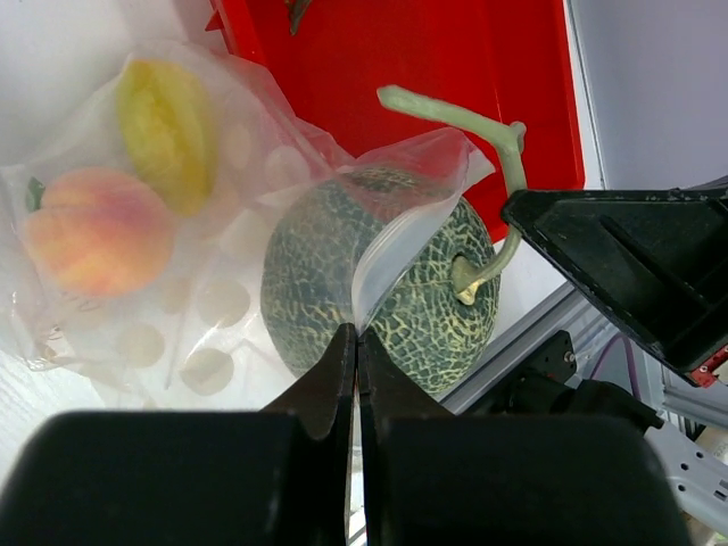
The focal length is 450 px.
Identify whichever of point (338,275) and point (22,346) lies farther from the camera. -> Point (22,346)
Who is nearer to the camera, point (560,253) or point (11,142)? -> Point (560,253)
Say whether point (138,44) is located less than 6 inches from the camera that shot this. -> No
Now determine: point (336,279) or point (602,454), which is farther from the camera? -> Point (336,279)
